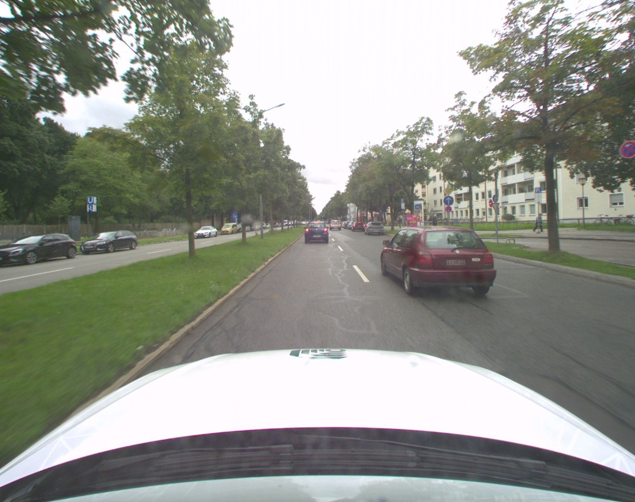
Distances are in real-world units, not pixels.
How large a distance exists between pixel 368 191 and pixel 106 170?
3480cm

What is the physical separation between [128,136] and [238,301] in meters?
6.02

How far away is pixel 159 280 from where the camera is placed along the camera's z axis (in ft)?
26.1

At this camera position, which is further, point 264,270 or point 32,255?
point 32,255

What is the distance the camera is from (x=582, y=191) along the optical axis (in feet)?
126

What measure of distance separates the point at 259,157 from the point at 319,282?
10.8 metres

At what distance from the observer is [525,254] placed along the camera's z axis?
12996mm

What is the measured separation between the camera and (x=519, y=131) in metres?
11.6

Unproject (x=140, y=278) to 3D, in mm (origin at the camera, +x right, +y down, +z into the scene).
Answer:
(-4260, 638, 8249)

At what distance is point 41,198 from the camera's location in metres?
50.3

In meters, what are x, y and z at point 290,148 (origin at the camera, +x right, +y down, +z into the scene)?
(-1.66, -6.18, 20.35)

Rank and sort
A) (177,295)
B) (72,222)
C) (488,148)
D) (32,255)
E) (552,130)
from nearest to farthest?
(177,295), (552,130), (488,148), (32,255), (72,222)

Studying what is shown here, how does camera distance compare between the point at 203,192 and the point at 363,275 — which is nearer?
the point at 363,275

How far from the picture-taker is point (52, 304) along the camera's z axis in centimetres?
546

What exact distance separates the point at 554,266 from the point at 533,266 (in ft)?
1.99

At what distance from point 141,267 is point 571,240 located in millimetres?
23548

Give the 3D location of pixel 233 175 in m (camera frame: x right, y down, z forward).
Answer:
(-2.90, -2.54, 11.45)

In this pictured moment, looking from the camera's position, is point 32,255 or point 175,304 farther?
point 32,255

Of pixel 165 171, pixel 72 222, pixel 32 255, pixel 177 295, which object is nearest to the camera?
pixel 177 295

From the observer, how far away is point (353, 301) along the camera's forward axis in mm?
6460

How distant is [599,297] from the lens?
6793 millimetres

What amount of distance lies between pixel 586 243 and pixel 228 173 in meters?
20.0

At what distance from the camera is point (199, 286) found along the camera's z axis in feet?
22.9
